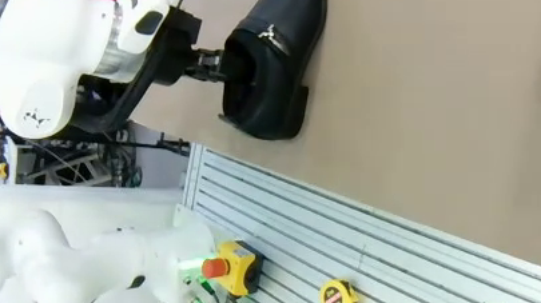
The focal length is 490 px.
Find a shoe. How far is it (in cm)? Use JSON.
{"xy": [269, 48], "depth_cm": 56.5}
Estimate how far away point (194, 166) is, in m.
1.050
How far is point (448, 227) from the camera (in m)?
0.487
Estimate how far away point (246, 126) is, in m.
0.601
